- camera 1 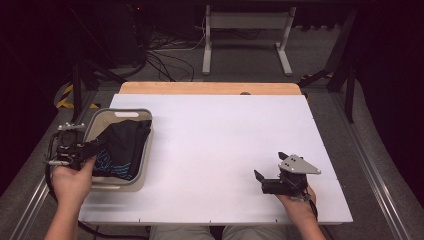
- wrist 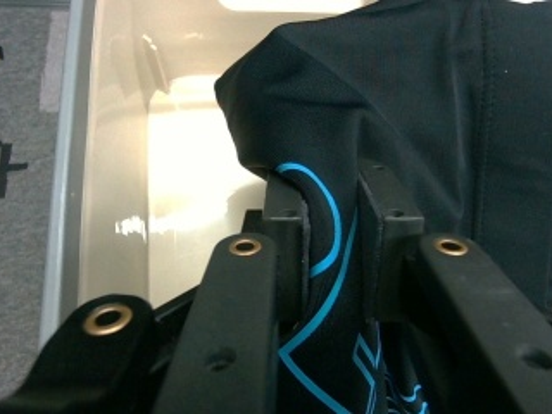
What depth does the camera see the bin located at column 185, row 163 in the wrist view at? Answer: By my estimate, the bin located at column 185, row 163 in the wrist view is 228 millimeters from the camera.
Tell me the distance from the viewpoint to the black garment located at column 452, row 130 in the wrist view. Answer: The range from the camera to the black garment located at column 452, row 130 in the wrist view is 126 millimeters.
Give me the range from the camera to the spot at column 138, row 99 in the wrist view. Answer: The distance between the camera and the spot at column 138, row 99 in the wrist view comes out to 221 millimeters.
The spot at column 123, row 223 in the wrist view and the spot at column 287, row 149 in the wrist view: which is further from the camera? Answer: Seen from the camera, of the spot at column 123, row 223 in the wrist view and the spot at column 287, row 149 in the wrist view the further one is the spot at column 123, row 223 in the wrist view.
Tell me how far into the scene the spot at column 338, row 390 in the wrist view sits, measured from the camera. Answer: The depth of the spot at column 338, row 390 in the wrist view is 85 millimeters.
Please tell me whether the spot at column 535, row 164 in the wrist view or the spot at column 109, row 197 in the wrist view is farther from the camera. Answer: Between the spot at column 535, row 164 in the wrist view and the spot at column 109, row 197 in the wrist view, the object deeper in the scene is the spot at column 109, row 197 in the wrist view.
